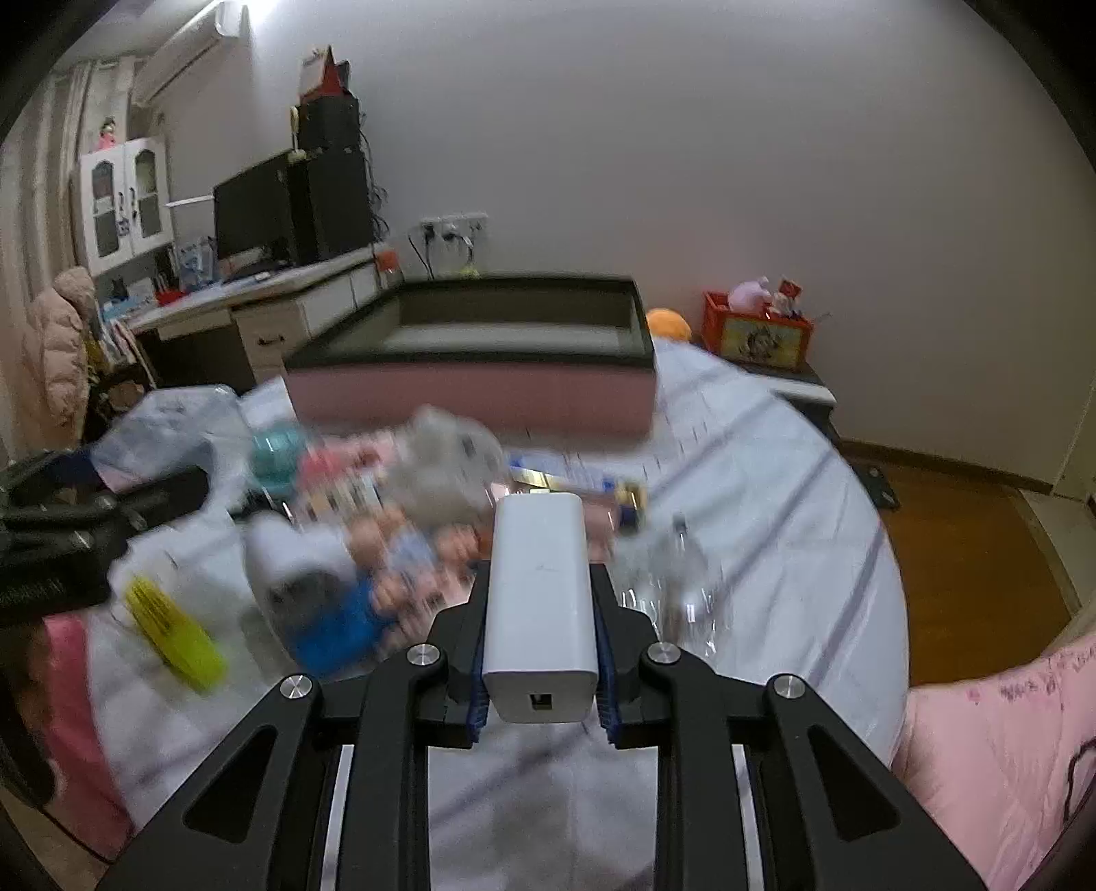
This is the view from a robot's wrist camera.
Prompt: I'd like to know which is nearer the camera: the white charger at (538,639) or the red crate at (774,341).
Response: The white charger.

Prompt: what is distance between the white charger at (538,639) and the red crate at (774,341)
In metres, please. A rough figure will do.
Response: Around 1.28 metres.

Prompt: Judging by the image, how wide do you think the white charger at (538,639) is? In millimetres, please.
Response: Around 22 millimetres.

